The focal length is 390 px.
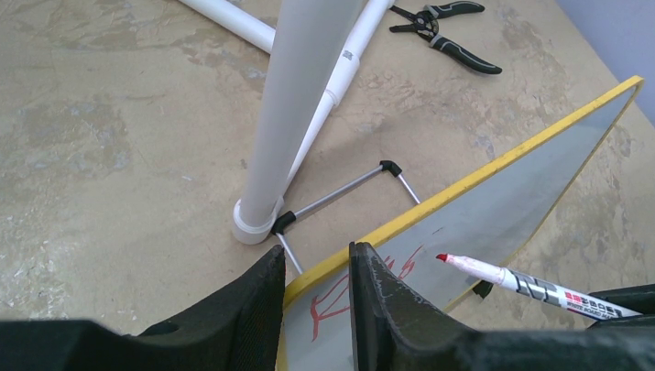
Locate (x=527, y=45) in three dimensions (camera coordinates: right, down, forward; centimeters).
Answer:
(30.6, -21.5, 58.6)

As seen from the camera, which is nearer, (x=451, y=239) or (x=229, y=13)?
(x=451, y=239)

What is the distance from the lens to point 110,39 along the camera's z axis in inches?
15.19

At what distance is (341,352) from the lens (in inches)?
9.05

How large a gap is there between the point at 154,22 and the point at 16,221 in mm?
227

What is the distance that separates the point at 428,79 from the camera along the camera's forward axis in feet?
1.624

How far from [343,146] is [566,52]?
17.65 inches

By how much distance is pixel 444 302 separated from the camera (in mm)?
326

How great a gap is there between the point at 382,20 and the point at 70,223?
1.363 ft

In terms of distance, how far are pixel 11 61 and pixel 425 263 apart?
0.386 meters

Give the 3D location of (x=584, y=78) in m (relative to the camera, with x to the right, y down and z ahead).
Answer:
(0.406, -0.170, 0.600)

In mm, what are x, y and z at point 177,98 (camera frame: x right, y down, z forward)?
(-144, -84, 384)

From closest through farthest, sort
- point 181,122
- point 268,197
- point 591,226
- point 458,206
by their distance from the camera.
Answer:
point 458,206 → point 268,197 → point 181,122 → point 591,226

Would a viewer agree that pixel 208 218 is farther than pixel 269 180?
Yes

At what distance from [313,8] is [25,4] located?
0.392 metres

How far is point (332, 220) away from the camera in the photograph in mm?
382

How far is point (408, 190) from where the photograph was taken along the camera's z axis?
1.377 ft

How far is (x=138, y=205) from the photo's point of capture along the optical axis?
336 millimetres

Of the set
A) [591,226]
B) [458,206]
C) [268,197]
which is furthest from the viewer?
[591,226]

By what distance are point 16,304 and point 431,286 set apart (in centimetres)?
29.4

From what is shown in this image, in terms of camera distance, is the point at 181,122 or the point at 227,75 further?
the point at 227,75

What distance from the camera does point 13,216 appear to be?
1.007ft

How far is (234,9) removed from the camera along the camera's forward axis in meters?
0.412
